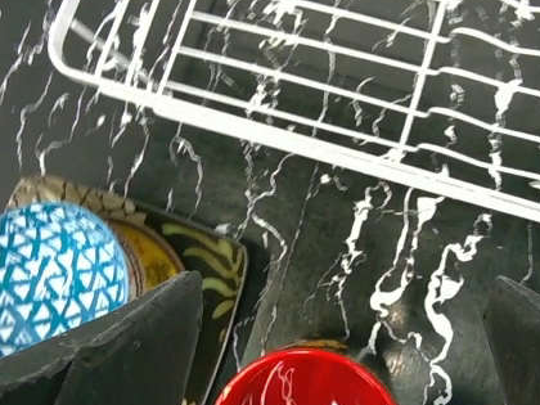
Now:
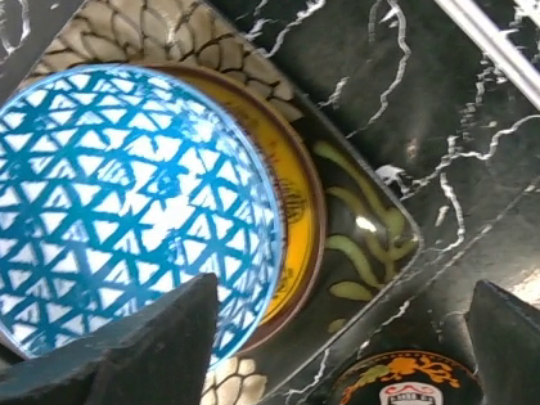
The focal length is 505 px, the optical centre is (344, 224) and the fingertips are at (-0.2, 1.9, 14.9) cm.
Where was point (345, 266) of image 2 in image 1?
[214, 297]
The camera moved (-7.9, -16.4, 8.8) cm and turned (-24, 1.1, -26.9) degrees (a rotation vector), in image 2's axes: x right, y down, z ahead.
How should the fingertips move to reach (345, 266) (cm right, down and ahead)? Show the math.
In image 1: (214, 297)
Lens distortion: small
Without the rotation = (214, 297) rotated by (24, -1.1, 26.9) degrees = (228, 14)
Disparity in y = 14 - 266 = -252 px
Pixels from centre = 14 - 224 = -210 px
Depth = (focal length · move down - pixels from centre · move ahead) / disparity = (505 · (-16.4) - (-210) · 8.8) / (-252) = (-8282 - (-1848)) / (-252) = -6434 / (-252) = 25.5 cm
Right of the camera = (x - centre x) · depth / focal length = (345 - 344) · 25.5 / 505 = 0.1 cm
Down from the camera = (y - centre y) · depth / focal length = (266 - 224) · 25.5 / 505 = 2.1 cm
Offset = (right, down, depth) - fingertips = (0.1, 2.1, 25.5) - (-0.2, 1.9, 14.9) = (0.3, 0.2, 10.6) cm
Between the fingers? no
